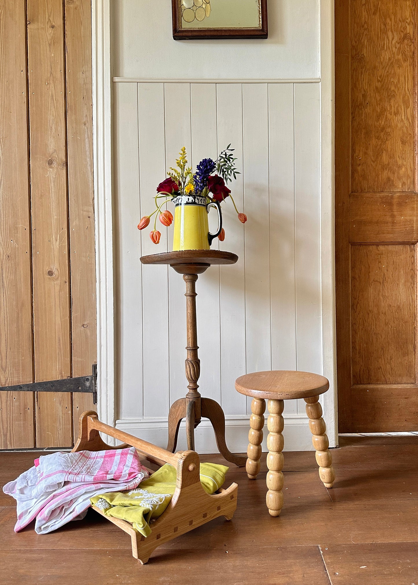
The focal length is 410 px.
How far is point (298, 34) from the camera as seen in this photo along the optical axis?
162 cm

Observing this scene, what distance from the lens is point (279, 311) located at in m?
1.65

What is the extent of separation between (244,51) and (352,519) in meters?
1.67

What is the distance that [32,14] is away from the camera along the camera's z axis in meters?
1.62

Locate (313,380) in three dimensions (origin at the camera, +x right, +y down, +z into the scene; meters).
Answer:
(0.32, 0.27, 1.24)

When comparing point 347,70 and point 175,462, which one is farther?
point 347,70

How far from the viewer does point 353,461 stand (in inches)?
59.7

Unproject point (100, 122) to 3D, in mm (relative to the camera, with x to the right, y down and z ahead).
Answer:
(-420, -659, 1596)

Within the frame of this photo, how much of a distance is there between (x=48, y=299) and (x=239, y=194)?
873 millimetres

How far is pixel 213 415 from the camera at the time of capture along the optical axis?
1.46 m

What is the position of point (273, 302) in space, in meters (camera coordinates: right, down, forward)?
(0.26, 0.04, 1.65)

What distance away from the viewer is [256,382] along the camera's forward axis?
124 cm

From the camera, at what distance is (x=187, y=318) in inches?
56.8

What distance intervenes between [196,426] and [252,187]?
935 mm

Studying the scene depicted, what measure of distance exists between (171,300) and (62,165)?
70 cm

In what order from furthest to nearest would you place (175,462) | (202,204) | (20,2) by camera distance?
1. (20,2)
2. (202,204)
3. (175,462)

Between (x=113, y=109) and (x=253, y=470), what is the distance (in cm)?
143

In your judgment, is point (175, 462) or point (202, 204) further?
point (202, 204)

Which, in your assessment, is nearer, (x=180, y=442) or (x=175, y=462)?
(x=175, y=462)

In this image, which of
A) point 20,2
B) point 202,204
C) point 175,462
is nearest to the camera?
point 175,462

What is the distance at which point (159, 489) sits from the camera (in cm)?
115

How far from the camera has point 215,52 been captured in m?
1.61

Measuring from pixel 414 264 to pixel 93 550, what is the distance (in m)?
1.61
